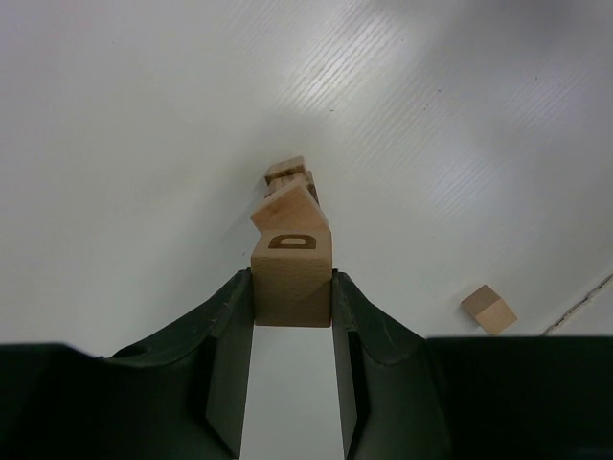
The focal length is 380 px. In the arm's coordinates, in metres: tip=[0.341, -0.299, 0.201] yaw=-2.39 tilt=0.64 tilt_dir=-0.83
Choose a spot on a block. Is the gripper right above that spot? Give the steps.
Block: at (290, 259)
Spot straight below the gripper: (293, 276)
Offset right in the picture ≈ 0.000 m
Offset up in the picture ≈ 0.011 m
Picture right, in the arm's axes = (cos(yaw), sin(yaw)) = (cos(-2.39), sin(-2.39)) = (-0.731, -0.683)
Picture up, in the arm's axes = (-sin(yaw), cos(yaw)) = (0.683, -0.731)
Move = offset right × picture right + offset up × picture up = 0.000 × (-0.731, -0.683) + 0.011 × (0.683, -0.731) = (0.008, -0.008) m
Goal = tip + move = (0.341, -0.299) + (0.008, -0.008) = (0.349, -0.307) m
Distance to move = √(0.008² + (-0.008)²) = 0.011 m
Lined up (within 0.02 m)? 0.011 < 0.02, so yes
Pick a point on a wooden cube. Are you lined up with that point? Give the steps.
Wooden cube: at (290, 208)
Spot straight below the gripper: (293, 276)
Offset right in the picture ≈ -0.002 m
Offset up in the picture ≈ 0.021 m
Picture right, in the arm's axes = (cos(yaw), sin(yaw)) = (cos(-2.39), sin(-2.39)) = (-0.731, -0.683)
Picture up, in the arm's axes = (-sin(yaw), cos(yaw)) = (0.683, -0.731)
Move = offset right × picture right + offset up × picture up = -0.002 × (-0.731, -0.683) + 0.021 × (0.683, -0.731) = (0.016, -0.014) m
Goal = tip + move = (0.341, -0.299) + (0.016, -0.014) = (0.357, -0.313) m
Distance to move = √(0.016² + (-0.014)²) = 0.021 m
Lined up (within 0.02 m)? 0.021 ≥ 0.02, so no
